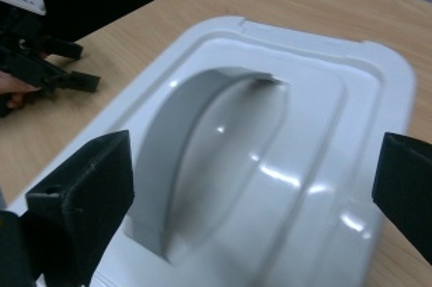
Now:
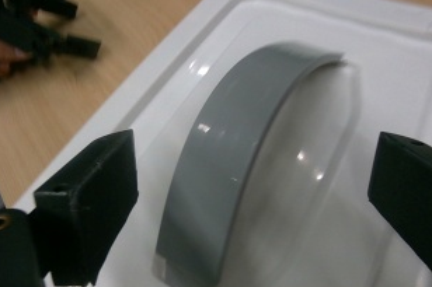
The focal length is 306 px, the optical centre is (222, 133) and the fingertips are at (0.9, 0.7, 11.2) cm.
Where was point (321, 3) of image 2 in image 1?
[269, 38]
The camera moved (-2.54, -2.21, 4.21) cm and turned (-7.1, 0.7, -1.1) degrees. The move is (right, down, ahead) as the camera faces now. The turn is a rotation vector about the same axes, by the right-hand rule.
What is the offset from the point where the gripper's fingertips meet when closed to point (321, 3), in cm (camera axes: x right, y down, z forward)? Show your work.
In image 1: (269, 38)
Lens distortion: small
Corrected for the turn = (269, 38) rotated by (7.1, -0.7, 1.1) degrees = (270, -4)
Disparity in x = 270 − 321 = -51 px
Pixels from centre = 270 − 222 = 48 px
Depth = (focal length × move right − pixels from centre × move ahead) / disparity = (306 × (-2.54) − 48 × 4.21) / (-51) = (-777.24 − 202.08) / (-51) = -979.32 / (-51) = 19.2 cm
Right of the camera ≈ 6.3 cm
Down from the camera ≈ -8.3 cm
Offset = (right, down, depth) − fingertips = (6.3, -8.3, 19.2) − (0.9, 0.7, 11.2) = (5.4, -9.0, 8.0) cm
Between the fingers? no
